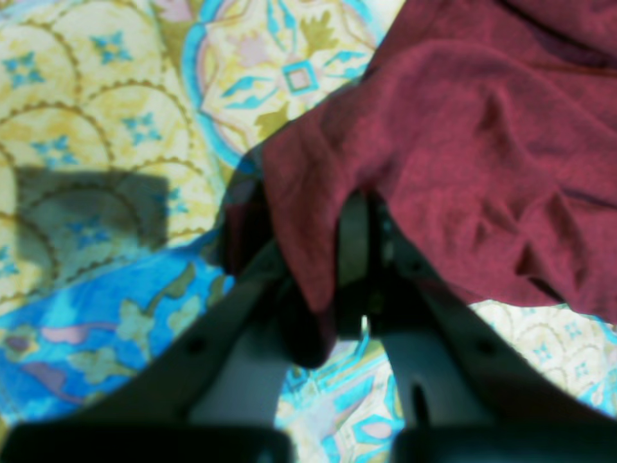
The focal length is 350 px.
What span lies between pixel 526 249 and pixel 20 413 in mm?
221

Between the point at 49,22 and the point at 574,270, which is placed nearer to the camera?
the point at 49,22

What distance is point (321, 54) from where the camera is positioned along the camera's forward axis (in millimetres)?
151

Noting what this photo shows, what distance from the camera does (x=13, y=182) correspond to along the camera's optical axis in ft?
0.426

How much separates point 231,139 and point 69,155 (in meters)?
0.055

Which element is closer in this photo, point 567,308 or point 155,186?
point 155,186

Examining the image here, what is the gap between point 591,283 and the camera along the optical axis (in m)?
0.172

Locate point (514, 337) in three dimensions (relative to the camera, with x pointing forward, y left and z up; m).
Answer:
(0.174, -0.110, -0.057)

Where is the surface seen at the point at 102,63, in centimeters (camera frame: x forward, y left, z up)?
(13.3, 7.2, 6.0)

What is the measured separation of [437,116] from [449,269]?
7.1cm

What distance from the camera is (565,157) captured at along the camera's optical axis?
168 mm

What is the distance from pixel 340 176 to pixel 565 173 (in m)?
0.137

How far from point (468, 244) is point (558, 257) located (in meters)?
0.057

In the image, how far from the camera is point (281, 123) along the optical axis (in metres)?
0.148

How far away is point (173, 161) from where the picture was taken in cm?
14.0

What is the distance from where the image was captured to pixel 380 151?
132 millimetres

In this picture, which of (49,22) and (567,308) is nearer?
(49,22)

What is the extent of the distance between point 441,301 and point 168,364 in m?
0.054

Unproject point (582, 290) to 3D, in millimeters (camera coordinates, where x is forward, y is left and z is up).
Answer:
(173, -150, -32)

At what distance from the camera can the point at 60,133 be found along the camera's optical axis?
0.132 m

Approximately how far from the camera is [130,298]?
0.139 m
